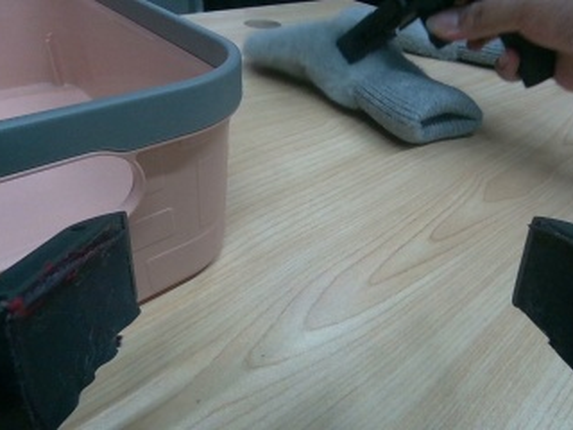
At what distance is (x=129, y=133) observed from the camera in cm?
10.9

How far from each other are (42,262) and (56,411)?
2.4 centimetres

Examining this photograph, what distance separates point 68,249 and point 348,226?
0.520 ft

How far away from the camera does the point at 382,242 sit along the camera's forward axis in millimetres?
201

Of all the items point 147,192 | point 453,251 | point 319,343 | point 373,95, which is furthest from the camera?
point 373,95

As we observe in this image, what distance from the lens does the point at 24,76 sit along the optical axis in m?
0.305

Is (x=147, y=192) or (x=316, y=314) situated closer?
(x=147, y=192)

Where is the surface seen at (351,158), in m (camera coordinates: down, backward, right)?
(-0.038, -0.265, 0.045)

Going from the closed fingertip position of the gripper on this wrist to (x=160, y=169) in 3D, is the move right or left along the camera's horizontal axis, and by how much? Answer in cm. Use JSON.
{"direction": "left", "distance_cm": 5.1}

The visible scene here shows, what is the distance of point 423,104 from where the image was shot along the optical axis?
0.873 feet

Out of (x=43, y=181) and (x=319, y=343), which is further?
(x=43, y=181)

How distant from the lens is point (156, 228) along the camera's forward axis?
0.465 feet

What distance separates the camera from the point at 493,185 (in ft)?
0.826

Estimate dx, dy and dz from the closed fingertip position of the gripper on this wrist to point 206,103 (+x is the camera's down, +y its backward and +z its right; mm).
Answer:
(-43, -8, -35)

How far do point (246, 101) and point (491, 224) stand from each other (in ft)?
0.688

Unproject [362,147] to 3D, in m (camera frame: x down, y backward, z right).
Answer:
(-0.048, -0.278, 0.054)

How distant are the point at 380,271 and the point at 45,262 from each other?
0.149 metres

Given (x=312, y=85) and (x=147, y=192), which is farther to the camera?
(x=312, y=85)

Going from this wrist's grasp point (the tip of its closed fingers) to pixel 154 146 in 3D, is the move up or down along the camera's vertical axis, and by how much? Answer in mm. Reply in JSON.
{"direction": "up", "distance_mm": 28}

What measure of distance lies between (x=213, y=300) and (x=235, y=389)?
0.041m

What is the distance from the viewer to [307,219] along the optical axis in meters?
0.213

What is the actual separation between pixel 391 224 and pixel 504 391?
9.6cm

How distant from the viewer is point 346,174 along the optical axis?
0.817 feet

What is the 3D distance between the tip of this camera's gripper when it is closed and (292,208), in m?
0.106

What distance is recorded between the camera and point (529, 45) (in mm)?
248

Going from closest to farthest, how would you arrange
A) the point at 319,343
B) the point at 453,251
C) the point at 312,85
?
the point at 319,343
the point at 453,251
the point at 312,85

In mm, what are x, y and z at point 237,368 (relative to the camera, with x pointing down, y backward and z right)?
(57, -143, -18)
